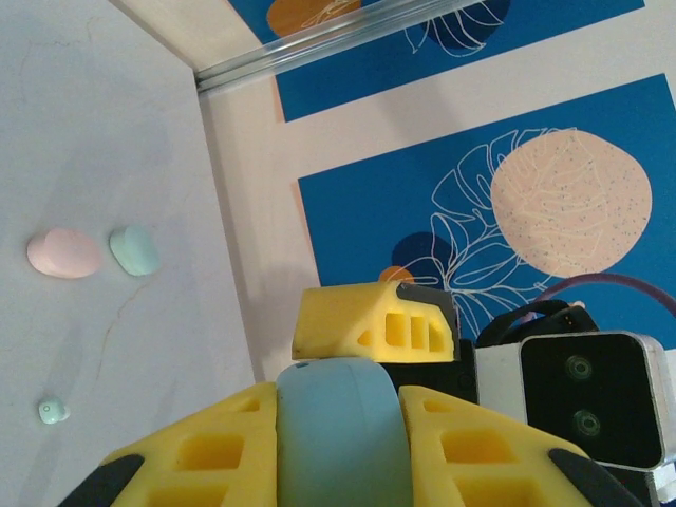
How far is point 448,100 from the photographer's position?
0.72m

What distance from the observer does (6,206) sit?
346 mm

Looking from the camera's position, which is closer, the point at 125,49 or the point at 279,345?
the point at 125,49

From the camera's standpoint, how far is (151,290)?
0.49m

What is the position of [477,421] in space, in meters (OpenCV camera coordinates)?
(0.024, 0.030, 0.072)

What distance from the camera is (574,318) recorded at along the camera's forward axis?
0.22m

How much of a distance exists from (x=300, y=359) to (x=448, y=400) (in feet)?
0.15

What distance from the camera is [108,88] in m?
0.51

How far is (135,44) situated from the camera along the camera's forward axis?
1.926 feet

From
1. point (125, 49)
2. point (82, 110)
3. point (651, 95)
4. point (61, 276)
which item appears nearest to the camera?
point (61, 276)

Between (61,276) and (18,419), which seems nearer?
(18,419)

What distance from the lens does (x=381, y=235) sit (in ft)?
2.40

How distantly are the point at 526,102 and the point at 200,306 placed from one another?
0.62m

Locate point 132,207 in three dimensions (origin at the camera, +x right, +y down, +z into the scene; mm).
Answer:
(-249, -53, 498)

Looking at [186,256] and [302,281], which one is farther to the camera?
[302,281]

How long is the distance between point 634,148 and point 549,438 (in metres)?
0.76

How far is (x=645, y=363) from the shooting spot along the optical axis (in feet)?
0.43

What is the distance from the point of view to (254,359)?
77.1cm

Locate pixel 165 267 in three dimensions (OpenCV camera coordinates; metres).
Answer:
(-0.224, 0.021, 0.533)

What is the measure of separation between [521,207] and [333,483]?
0.70 meters

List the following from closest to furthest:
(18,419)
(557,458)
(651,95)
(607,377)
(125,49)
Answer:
(557,458), (607,377), (18,419), (125,49), (651,95)

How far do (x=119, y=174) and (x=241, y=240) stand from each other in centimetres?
31.4

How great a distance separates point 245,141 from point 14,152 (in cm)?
46.4
